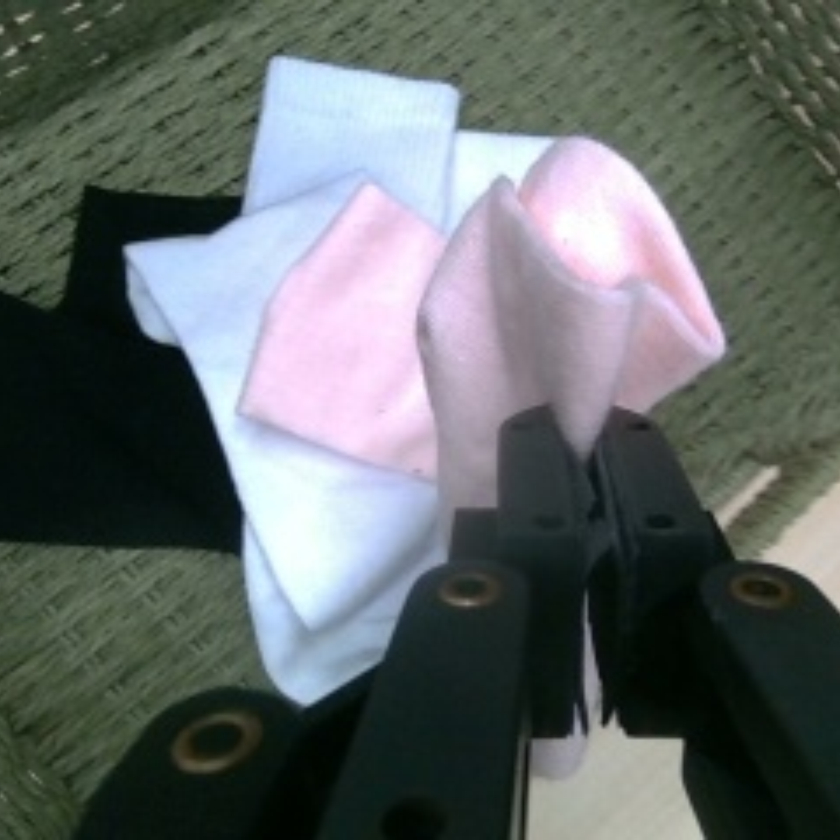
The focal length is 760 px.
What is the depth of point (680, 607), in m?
0.080
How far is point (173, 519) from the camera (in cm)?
25.0
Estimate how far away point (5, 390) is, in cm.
23.5
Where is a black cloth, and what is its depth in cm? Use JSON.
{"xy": [19, 425], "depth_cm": 23.7}
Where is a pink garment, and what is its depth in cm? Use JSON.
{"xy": [334, 386], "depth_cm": 23.5}
